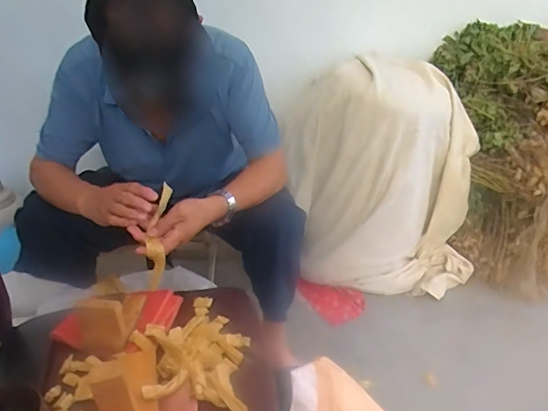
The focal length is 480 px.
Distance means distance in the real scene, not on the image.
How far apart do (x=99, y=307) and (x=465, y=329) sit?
105.0 centimetres

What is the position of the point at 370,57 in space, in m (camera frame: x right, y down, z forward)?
(0.300, -0.460, 1.504)

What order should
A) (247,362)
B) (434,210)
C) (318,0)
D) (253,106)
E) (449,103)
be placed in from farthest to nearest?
(318,0) > (434,210) > (449,103) > (253,106) > (247,362)

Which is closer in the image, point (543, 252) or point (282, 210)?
point (282, 210)

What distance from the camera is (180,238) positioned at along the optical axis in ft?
2.75

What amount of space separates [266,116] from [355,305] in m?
0.71

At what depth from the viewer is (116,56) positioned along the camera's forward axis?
0.84m

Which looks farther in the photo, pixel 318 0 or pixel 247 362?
pixel 318 0

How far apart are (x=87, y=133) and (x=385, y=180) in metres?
0.77

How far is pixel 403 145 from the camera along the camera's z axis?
1.28m

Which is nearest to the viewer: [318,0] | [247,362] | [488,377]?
[247,362]

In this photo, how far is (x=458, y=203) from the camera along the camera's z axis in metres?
1.50

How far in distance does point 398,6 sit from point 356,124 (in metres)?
1.05

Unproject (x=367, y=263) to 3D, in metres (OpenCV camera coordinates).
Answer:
(0.280, 0.173, 1.446)

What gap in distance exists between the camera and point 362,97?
4.115 ft

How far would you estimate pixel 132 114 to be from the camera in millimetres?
992

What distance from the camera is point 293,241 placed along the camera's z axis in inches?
41.17

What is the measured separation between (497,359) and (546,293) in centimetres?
32.1

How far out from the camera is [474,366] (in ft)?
4.12

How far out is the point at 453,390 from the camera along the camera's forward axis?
3.951ft

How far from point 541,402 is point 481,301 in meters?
0.35

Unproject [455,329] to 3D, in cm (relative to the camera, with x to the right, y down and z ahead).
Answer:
(51.0, 35.0, 136.3)

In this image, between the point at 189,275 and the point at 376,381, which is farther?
the point at 376,381
